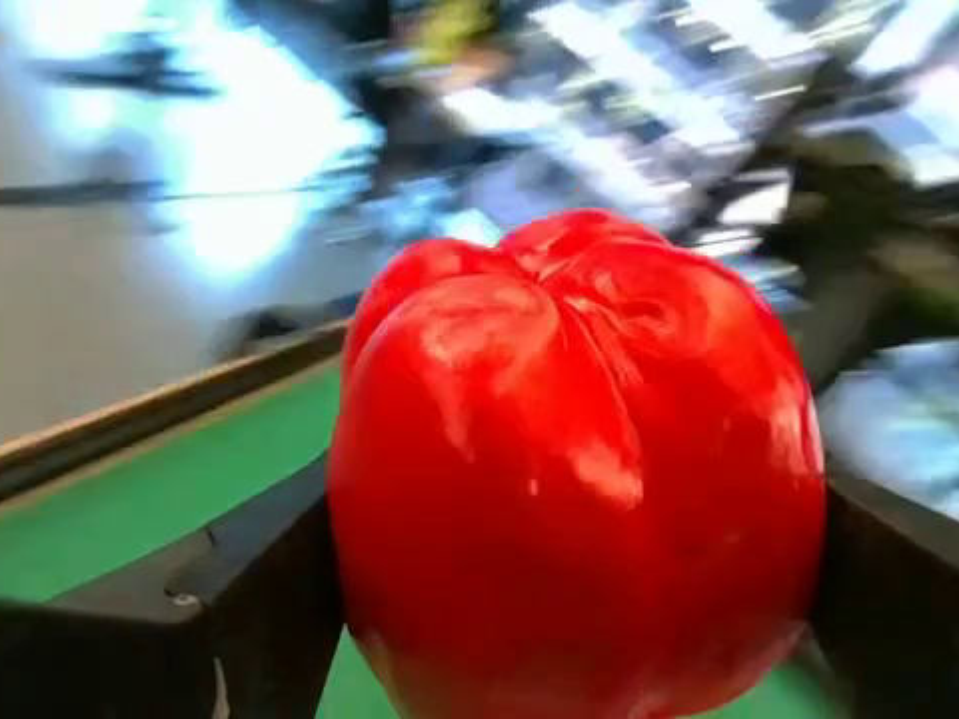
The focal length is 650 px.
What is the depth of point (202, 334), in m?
1.762
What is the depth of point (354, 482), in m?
0.079
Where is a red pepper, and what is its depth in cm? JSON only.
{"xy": [576, 458], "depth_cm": 7.3}
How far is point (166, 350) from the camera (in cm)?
164.2
